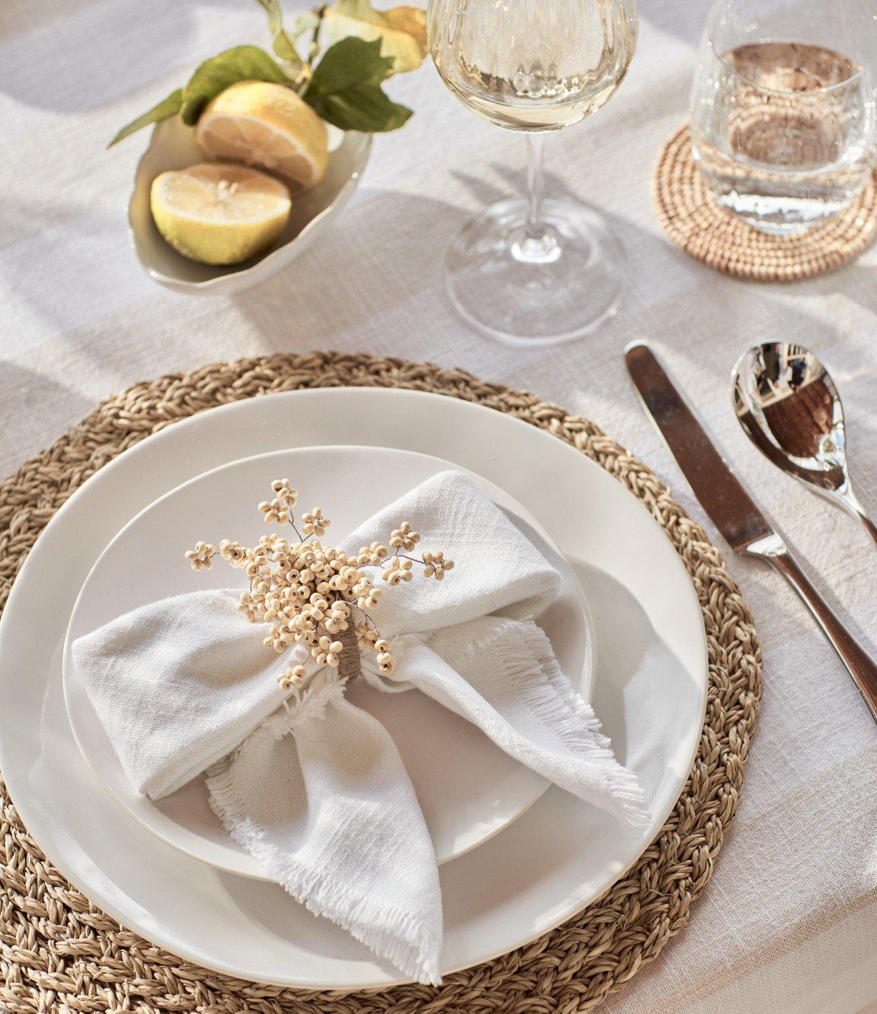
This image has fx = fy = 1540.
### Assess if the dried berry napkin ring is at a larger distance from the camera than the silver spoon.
no

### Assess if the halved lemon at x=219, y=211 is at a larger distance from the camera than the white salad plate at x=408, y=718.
yes

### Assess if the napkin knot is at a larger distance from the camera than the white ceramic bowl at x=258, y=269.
no

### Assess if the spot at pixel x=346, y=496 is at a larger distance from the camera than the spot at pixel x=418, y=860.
yes

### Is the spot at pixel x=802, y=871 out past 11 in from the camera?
yes

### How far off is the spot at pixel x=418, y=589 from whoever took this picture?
Somewhere near 22.5 in.

